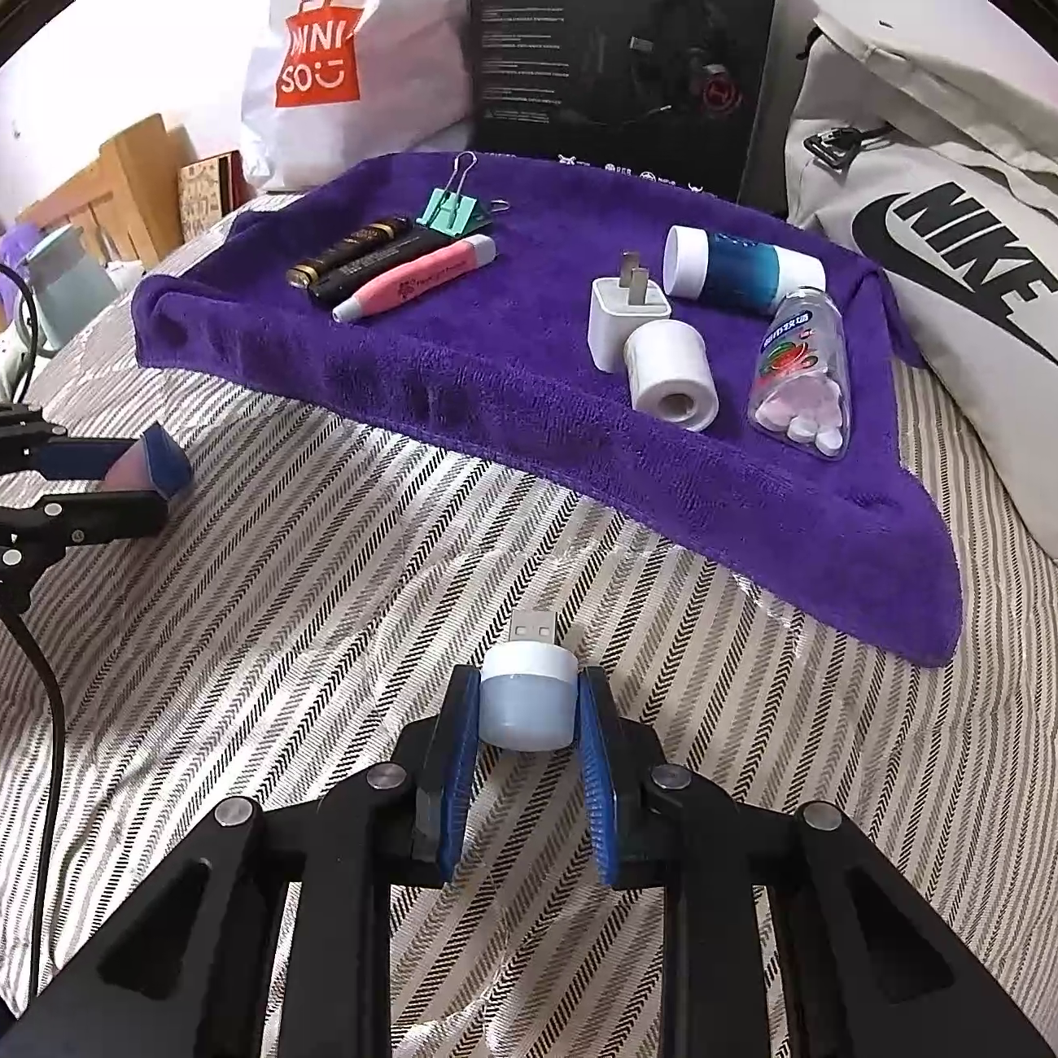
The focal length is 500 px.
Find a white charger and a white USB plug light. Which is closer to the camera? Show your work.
White charger: at (621, 322), depth ≈ 16.0 cm
White USB plug light: at (527, 701), depth ≈ 10.4 cm
Comparison: 10.4 < 16.0
Closer to the camera: white USB plug light
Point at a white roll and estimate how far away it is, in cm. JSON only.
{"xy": [670, 375], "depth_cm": 14.4}
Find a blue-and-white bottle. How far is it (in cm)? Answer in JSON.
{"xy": [739, 265], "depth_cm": 18.2}
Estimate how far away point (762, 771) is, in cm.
11.4
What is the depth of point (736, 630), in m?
0.134
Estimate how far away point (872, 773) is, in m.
0.110
